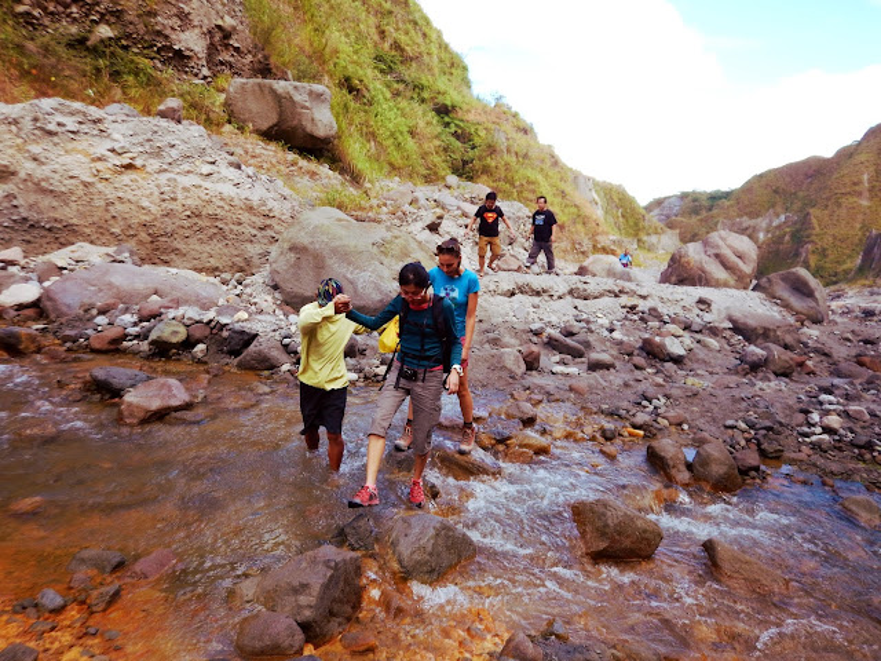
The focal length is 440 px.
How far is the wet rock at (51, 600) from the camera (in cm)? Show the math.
Opposite edges: (36, 600), (66, 600)
True size: about 16.4 cm
Size in pixels = 66 - 36 = 30 px
Depth = focal length * true size / size in pixels = 440 * 16.4 / 30 = 240.5 cm
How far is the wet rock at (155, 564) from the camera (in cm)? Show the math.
Opposite edges: (129, 576), (174, 554)
True size: about 32.2 cm
Size in pixels = sqrt((174 - 129)^2 + (576 - 554)^2) = 50 px
Depth = focal length * true size / size in pixels = 440 * 32.2 / 50 = 283.4 cm
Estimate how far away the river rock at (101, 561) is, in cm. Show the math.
Opposite edges: (71, 559), (126, 562)
True size: about 34.2 cm
Size in pixels = sqrt((126 - 71)^2 + (562 - 559)^2) = 55 px
Depth = focal length * true size / size in pixels = 440 * 34.2 / 55 = 273.6 cm
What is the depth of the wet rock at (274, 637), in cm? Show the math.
Opposite edges: (234, 639), (305, 638)
True size: about 36.7 cm
Size in pixels = sqrt((305 - 234)^2 + (639 - 638)^2) = 71 px
Depth = focal length * true size / size in pixels = 440 * 36.7 / 71 = 227.4 cm
